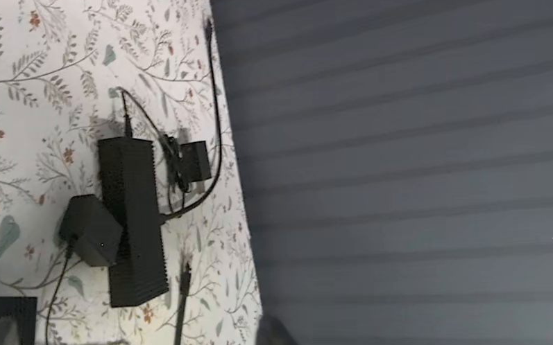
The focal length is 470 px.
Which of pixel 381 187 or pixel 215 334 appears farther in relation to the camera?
pixel 381 187

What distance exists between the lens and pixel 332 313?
0.866 metres

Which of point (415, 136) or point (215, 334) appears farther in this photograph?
point (415, 136)

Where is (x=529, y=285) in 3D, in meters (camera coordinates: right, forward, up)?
(0.322, 0.808, -0.130)

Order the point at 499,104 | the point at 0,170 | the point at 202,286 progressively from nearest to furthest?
1. the point at 0,170
2. the point at 202,286
3. the point at 499,104

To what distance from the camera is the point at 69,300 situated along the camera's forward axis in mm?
361

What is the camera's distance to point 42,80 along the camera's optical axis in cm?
35.0

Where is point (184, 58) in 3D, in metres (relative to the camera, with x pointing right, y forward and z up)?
(-0.133, 0.667, 0.154)

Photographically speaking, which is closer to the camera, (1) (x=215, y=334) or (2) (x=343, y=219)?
(1) (x=215, y=334)

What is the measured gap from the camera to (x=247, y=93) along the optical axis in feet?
2.864

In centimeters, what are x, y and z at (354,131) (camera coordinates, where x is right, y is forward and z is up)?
(11.8, 84.1, 6.9)

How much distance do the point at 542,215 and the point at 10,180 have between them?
2.379 ft

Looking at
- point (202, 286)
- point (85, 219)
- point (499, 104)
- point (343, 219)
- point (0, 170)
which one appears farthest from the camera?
point (343, 219)

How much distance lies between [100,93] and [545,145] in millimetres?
633

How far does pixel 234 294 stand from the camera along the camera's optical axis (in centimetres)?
73.2

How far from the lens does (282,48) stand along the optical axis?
857 millimetres

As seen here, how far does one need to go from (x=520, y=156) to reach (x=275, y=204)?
35.3cm

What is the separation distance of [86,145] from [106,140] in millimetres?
22

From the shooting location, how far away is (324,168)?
0.853 metres

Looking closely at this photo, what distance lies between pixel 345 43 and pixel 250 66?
0.538ft

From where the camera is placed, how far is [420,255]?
2.734ft

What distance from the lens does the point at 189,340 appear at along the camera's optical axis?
56.6 cm

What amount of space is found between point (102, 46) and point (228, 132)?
38.1 cm
